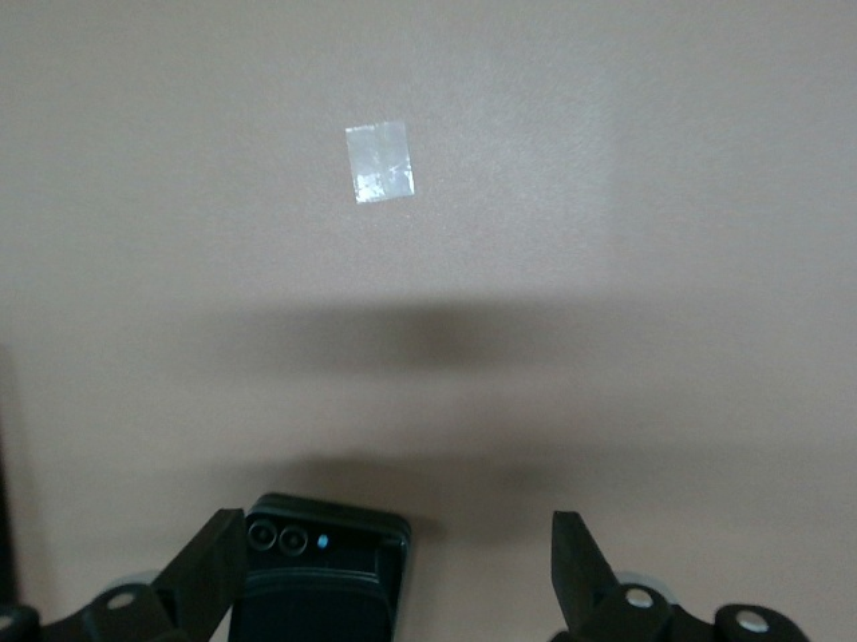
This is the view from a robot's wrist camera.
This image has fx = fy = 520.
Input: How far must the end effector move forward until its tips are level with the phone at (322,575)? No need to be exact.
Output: 5 centimetres.
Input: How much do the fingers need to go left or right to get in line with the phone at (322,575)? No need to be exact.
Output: Left by 4 centimetres.
